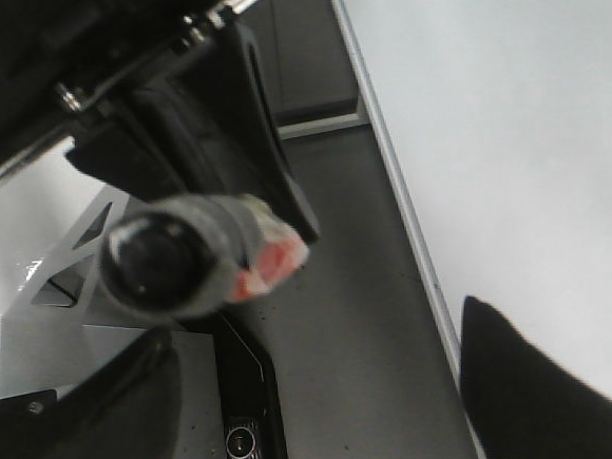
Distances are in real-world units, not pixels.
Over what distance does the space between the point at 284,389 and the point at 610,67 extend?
800 mm

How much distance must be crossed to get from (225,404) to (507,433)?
35.67 inches

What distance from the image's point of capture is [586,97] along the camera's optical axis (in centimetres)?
35.7

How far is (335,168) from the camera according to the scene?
1.192m

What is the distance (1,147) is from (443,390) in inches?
37.01

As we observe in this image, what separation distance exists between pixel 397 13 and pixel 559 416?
1.681 ft

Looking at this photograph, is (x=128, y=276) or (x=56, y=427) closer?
(x=56, y=427)

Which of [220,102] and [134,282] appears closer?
[134,282]

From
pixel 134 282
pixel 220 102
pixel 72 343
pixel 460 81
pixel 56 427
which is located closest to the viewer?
pixel 56 427

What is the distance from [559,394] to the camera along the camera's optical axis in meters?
0.080

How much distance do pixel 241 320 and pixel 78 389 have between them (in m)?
0.981

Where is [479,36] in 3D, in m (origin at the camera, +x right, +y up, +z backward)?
(0.146, 0.162, -0.434)

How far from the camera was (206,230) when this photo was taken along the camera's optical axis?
109mm

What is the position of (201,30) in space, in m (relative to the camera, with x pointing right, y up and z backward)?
(-0.032, 0.061, -0.159)

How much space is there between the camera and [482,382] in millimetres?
101

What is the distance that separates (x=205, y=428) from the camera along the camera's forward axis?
2.793ft

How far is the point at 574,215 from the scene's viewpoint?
360 mm

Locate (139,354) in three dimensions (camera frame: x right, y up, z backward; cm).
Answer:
(-3.0, -2.3, -9.7)

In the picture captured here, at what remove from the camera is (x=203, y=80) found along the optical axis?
0.168m

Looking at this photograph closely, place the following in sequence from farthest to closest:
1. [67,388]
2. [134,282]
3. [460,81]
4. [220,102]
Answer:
[460,81], [67,388], [220,102], [134,282]

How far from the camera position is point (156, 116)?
16.2cm

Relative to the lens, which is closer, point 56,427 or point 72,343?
point 56,427

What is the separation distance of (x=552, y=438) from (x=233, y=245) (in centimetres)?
7.1
